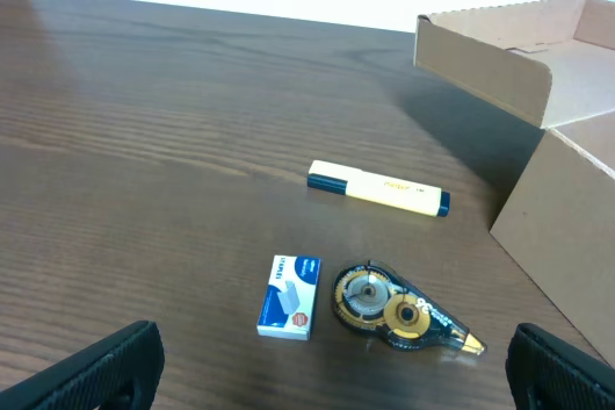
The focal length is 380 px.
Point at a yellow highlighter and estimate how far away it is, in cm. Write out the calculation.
Location: (378, 188)
Endpoints: (307, 172), (449, 205)
Span in the image = √((449 - 307)² + (205 - 172)²) = 146 px
Actual span ≈ 11.7 cm
Distance = focal length × actual span / span in the image = 380 × 11.7 / 146 = 30.5 cm
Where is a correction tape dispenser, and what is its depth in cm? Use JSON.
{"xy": [399, 313], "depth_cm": 23.1}
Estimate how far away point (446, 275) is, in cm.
26.6
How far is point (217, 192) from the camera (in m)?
0.308
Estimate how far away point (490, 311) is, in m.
0.249
